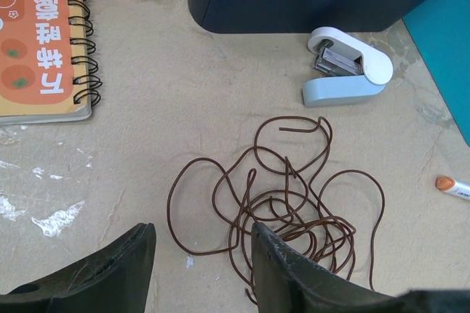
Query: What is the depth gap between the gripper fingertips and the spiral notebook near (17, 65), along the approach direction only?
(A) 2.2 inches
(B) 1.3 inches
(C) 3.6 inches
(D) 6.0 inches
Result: C
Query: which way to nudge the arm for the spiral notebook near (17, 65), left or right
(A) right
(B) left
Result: B
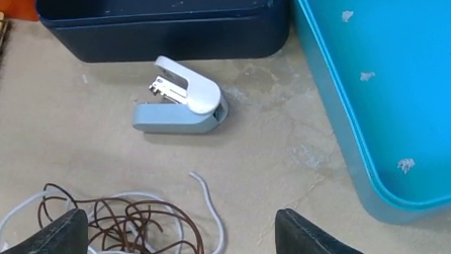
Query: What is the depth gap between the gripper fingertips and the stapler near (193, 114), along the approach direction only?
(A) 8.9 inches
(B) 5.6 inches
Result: B
